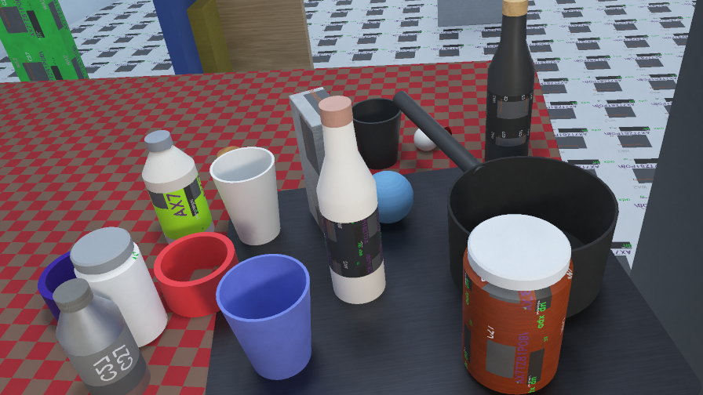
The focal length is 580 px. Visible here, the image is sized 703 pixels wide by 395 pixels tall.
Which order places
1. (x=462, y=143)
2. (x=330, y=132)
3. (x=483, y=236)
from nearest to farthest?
1. (x=483, y=236)
2. (x=330, y=132)
3. (x=462, y=143)

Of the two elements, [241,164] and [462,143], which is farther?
[462,143]

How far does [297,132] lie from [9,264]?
1.388ft

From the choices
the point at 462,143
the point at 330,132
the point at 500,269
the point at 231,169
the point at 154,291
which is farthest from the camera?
the point at 462,143

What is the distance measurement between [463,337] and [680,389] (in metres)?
0.19

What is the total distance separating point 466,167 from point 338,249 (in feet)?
0.61

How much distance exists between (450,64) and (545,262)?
0.73m

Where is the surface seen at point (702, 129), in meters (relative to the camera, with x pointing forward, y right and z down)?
(0.994, 0.599, -0.116)

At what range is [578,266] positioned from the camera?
0.55 m

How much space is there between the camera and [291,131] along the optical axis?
973 mm

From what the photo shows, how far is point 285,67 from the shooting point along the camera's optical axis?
8.238 feet

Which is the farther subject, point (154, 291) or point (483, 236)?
point (154, 291)

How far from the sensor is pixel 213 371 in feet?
1.93

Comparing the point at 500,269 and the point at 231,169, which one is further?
the point at 231,169

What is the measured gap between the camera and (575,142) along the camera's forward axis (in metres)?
2.28

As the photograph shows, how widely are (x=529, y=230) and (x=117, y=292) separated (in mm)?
393

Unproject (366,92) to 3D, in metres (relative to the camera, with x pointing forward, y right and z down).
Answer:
(1.059, 0.026, -0.190)

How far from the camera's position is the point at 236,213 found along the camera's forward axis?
2.319 ft

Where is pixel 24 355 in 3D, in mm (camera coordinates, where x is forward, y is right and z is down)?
(633, -355, 172)

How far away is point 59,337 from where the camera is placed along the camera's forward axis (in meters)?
0.52

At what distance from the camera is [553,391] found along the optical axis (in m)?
0.53

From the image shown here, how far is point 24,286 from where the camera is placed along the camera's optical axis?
72.6 cm

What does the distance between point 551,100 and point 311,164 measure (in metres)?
2.13
